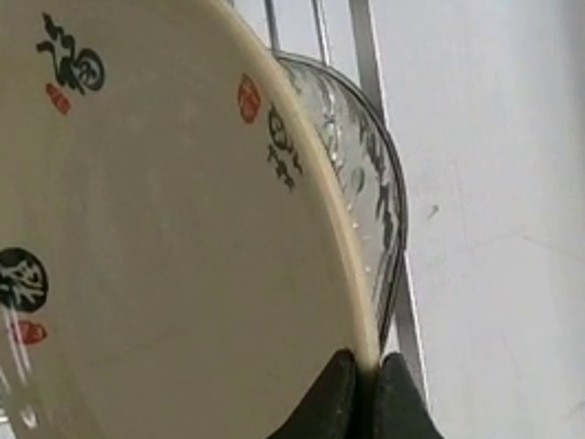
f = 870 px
### How far back from the lens is pixel (422,327)? Report lengths in cm.
48.3 cm

### What's farther from the viewpoint: the cream plate at (142,265) or pixel (579,73)?
pixel (579,73)

### What depth would a depth sensor at the camera report for pixel (435,177)? Report lengths in cm.
49.7 cm

### Which lies at a shorter distance from the camera: pixel (555,343) or pixel (360,148)?
pixel (360,148)

### Less than 30 cm from the camera: is that where pixel (440,76) is? Reply YES or NO.
NO

### How distant is pixel (146,270) from the cream plate at (142,265)? Report lengths in cm.
0.2 cm

